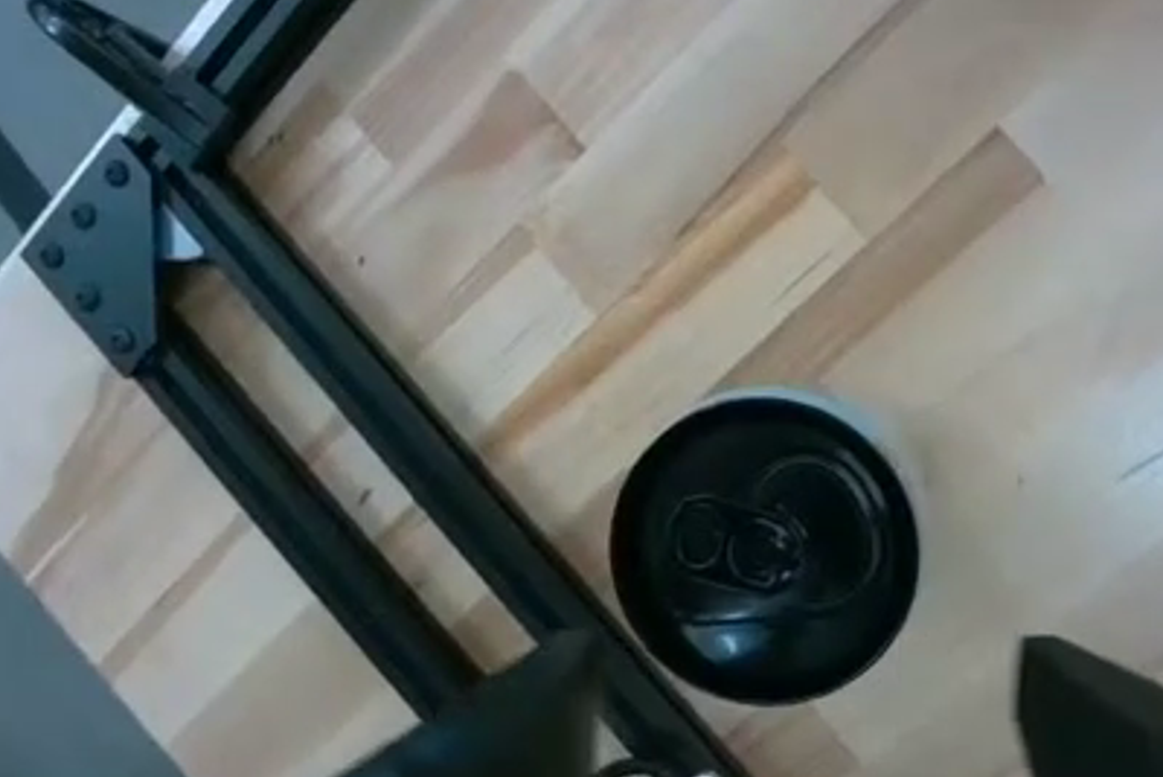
Width of the dark lid greater than 1.2 inches? Answer yes or no.

yes

Which is further into the scene, the black frame rail or the dark lid?

the black frame rail

